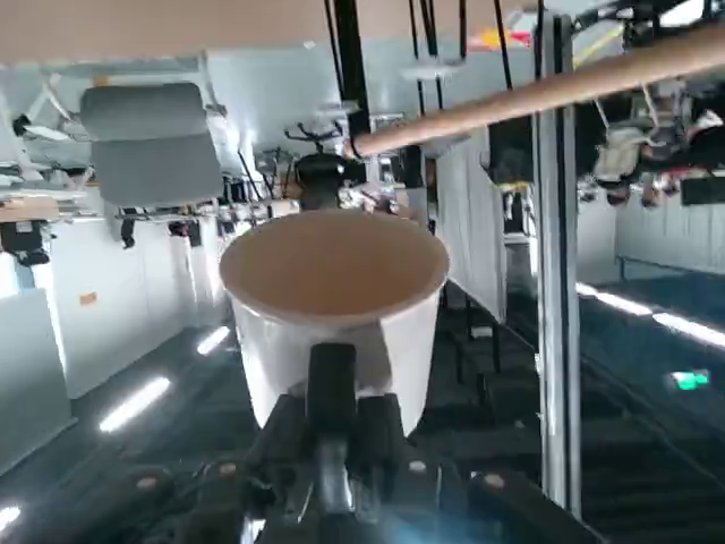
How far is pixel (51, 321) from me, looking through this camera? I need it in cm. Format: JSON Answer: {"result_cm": 485}
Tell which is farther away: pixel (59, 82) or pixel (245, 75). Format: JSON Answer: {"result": "pixel (245, 75)"}
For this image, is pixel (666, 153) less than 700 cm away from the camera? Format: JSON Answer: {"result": true}
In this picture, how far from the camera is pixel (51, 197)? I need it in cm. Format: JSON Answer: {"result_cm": 223}
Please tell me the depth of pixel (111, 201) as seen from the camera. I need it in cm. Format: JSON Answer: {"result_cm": 160}
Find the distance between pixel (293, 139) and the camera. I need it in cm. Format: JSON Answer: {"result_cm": 470}
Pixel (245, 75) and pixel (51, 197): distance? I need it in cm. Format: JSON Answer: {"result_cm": 149}
